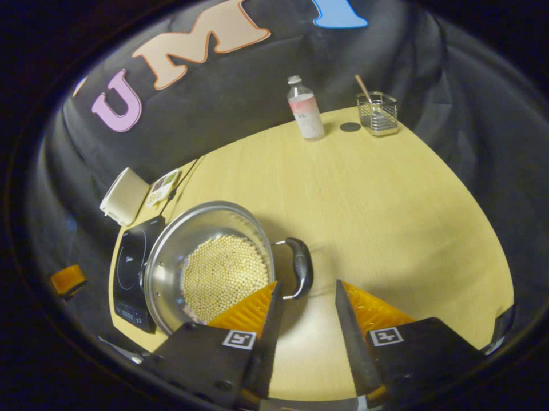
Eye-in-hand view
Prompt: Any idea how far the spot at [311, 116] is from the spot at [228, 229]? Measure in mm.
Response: It comes to 333 mm.

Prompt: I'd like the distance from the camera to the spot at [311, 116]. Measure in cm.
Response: I'd say 37.4 cm.

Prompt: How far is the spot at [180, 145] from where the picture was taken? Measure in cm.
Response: Depth: 59.8 cm.

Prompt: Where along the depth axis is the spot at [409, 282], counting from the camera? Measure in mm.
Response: Maybe 168 mm.

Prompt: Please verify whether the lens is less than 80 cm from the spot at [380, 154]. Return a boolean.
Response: True

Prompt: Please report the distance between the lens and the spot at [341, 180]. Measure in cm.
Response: About 32.0 cm.

